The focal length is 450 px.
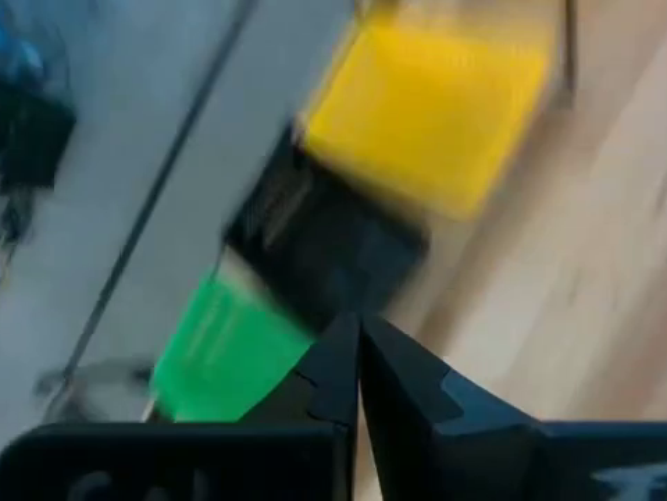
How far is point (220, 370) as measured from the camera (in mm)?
415

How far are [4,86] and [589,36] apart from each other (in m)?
2.71

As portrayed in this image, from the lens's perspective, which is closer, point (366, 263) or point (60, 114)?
point (366, 263)

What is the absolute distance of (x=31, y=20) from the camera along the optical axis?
2764mm

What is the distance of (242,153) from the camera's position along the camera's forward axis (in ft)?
5.77

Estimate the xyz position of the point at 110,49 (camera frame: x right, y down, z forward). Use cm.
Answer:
(-125.6, -112.8, 246.6)

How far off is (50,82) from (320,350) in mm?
3378

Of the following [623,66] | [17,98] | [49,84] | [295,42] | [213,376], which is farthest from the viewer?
[49,84]

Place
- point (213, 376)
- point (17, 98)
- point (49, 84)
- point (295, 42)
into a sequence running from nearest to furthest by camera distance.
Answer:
point (213, 376) → point (295, 42) → point (17, 98) → point (49, 84)

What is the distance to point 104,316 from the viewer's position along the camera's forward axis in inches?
79.66

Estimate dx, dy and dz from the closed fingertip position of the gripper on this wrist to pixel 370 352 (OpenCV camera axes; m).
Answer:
(0.002, -0.001, -0.023)

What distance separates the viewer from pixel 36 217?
2530mm

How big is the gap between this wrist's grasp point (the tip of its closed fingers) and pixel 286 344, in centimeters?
28.4

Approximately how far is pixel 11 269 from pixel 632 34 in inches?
121.86

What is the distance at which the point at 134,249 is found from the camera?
2.00 metres

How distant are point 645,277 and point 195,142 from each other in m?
1.86

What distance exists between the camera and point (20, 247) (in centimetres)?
255.8

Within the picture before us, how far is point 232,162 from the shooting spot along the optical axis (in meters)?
1.78

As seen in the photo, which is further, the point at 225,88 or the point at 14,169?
the point at 14,169

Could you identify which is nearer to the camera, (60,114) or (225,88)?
(225,88)

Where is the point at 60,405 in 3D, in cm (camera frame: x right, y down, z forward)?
(-130.6, 74.1, 206.8)

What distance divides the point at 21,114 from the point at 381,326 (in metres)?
2.86

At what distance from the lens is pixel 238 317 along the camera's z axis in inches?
16.14

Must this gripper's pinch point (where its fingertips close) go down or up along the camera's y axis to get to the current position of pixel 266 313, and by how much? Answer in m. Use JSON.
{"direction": "down", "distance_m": 0.028}

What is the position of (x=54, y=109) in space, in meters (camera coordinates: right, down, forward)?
(-1.540, -0.778, 2.404)

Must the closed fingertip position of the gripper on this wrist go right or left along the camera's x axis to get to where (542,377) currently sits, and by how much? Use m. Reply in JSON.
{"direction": "right", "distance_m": 0.149}

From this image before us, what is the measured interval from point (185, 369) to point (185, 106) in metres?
1.86
